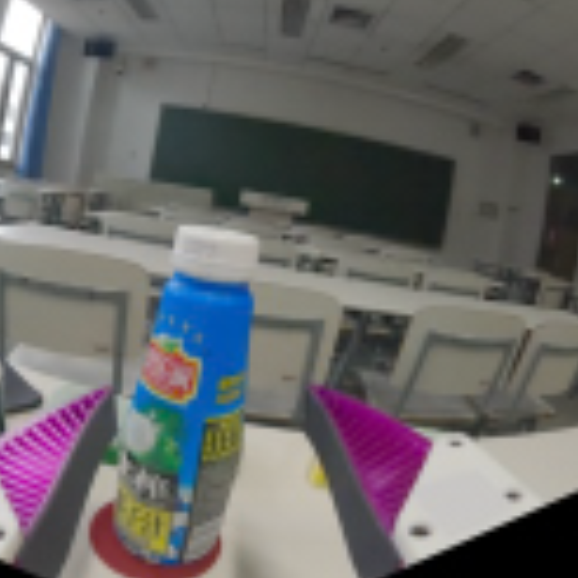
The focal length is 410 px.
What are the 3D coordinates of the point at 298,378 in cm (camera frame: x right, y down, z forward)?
(3.1, 23.7, 108.1)

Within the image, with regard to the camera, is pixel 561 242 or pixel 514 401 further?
pixel 561 242

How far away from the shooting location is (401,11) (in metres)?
3.03

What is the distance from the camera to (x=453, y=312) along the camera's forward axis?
109.9 centimetres

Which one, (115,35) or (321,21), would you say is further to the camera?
(115,35)

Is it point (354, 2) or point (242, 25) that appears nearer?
point (354, 2)

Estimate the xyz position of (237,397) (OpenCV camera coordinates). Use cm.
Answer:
(-2.4, 5.4, 19.8)

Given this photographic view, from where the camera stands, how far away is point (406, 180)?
18.615ft

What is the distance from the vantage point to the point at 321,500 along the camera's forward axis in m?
0.33

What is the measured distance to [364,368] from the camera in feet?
5.17

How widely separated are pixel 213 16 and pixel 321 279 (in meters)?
3.82

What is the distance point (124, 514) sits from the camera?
0.21 m

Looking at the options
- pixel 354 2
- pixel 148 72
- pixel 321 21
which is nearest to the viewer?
pixel 354 2

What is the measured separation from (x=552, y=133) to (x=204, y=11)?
5.44m

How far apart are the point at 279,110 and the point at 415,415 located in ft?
16.78

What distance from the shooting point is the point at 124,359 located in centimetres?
98.9

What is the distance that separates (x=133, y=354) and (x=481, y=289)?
1967mm

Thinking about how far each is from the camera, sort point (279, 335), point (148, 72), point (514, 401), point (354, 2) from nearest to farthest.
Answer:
point (279, 335) → point (514, 401) → point (354, 2) → point (148, 72)

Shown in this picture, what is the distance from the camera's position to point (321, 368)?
3.520 ft

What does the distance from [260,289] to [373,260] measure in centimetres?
123.4

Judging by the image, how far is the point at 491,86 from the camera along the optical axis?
4.39 meters

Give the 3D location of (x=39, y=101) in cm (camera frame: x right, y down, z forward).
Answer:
(-322.5, -245.3, 428.5)

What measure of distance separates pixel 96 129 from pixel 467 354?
5.80m
